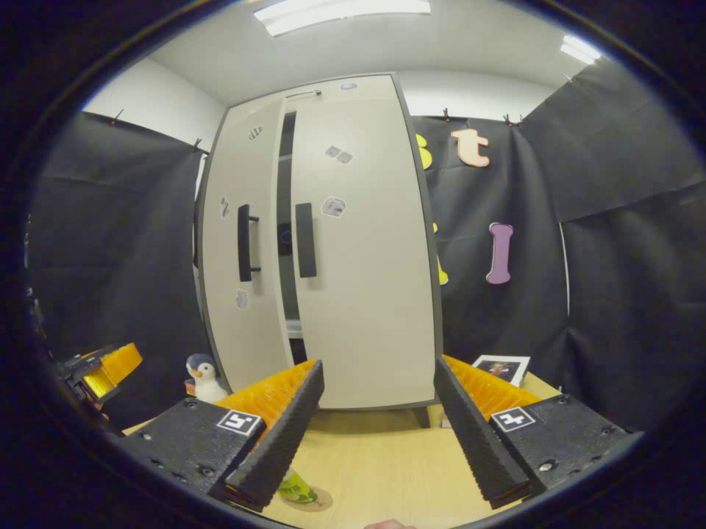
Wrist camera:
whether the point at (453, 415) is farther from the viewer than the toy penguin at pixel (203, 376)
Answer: nope
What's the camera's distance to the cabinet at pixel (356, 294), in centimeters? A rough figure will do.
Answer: 41 centimeters
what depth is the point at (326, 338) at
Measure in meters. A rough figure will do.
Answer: 0.41 meters
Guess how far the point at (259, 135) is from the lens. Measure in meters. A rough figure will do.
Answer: 0.42 meters
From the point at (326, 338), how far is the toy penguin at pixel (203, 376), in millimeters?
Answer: 320 millimeters
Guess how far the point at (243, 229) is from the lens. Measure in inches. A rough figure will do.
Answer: 16 inches
